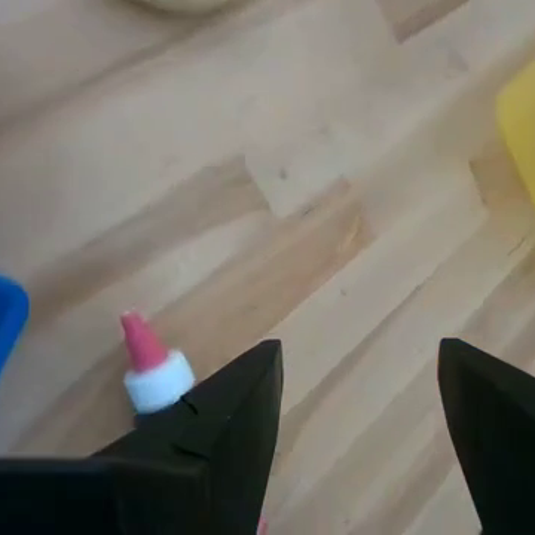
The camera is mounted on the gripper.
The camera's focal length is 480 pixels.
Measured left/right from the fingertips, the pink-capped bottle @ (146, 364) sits 8cm to the left.
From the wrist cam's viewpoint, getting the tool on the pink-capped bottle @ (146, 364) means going down.
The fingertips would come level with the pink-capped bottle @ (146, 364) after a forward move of 8cm.
